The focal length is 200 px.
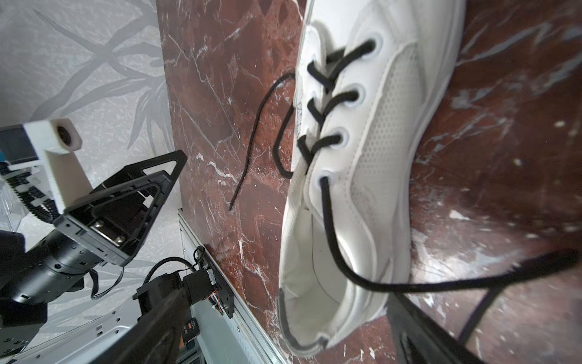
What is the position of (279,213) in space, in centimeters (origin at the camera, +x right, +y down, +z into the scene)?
(-0.6, 3.6, 25.8)

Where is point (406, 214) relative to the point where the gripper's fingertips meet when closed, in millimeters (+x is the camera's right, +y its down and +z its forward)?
(82, -32, 40)

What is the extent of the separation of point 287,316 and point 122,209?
187mm

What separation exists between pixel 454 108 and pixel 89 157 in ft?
2.46

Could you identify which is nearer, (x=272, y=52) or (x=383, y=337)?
(x=383, y=337)

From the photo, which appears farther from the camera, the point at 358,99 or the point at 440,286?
the point at 440,286

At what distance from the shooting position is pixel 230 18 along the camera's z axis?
263 millimetres

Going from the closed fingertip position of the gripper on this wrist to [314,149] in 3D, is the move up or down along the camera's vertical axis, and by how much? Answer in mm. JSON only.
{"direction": "up", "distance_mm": 66}

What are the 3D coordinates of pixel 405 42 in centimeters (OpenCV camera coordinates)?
(4.9, -5.3, 8.2)

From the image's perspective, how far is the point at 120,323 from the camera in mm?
378

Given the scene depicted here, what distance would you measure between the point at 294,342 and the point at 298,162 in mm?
101

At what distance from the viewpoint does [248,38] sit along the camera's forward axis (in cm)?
24.1

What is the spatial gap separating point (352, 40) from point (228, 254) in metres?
0.41

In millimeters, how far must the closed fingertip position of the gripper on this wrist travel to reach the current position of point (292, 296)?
48

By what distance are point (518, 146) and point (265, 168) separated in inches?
8.46

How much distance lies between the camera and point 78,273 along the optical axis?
233mm

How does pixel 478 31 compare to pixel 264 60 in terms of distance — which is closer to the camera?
pixel 478 31

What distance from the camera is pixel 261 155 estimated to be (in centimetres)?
26.5

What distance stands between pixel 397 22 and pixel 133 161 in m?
0.72

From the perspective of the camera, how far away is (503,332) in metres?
0.11

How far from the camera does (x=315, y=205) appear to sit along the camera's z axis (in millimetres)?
97

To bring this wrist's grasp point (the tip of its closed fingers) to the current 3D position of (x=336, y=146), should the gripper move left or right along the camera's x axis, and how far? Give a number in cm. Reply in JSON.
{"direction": "right", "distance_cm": 2.5}

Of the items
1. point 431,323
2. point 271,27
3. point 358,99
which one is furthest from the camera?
point 271,27

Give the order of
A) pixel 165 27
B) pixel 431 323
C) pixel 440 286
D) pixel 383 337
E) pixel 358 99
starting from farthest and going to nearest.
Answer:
pixel 165 27, pixel 383 337, pixel 440 286, pixel 358 99, pixel 431 323

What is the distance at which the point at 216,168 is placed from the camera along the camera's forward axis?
15.39 inches

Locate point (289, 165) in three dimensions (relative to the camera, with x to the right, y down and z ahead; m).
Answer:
(0.007, -0.018, 0.225)

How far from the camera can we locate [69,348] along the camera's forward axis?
0.35 meters
